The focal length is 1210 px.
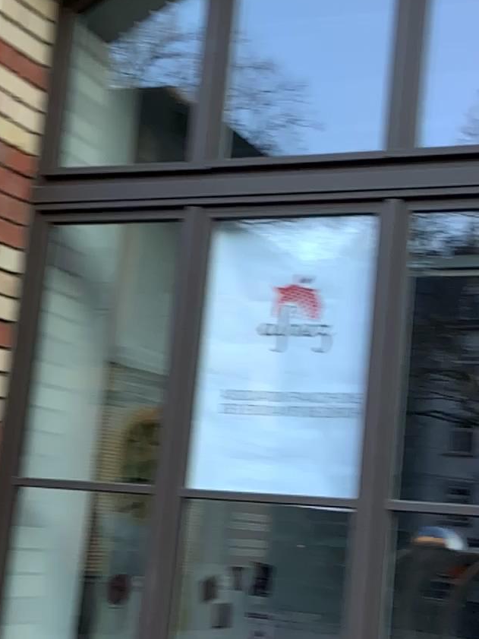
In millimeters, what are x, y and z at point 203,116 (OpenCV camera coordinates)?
(-118, -661, 3971)

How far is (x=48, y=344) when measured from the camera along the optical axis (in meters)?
3.91

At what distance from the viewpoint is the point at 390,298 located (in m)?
3.00

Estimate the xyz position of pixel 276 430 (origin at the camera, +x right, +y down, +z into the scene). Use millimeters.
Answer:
(99, 291, 3183)

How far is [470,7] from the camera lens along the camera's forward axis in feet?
14.3

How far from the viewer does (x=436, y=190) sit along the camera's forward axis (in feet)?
9.89

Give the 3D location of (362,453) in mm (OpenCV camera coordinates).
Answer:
(303, 329, 2962)

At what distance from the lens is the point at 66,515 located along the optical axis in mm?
3976

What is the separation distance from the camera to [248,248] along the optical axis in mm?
3313

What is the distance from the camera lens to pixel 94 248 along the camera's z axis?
428 centimetres

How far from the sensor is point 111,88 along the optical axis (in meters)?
4.69

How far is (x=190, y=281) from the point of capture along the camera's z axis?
3.33 m
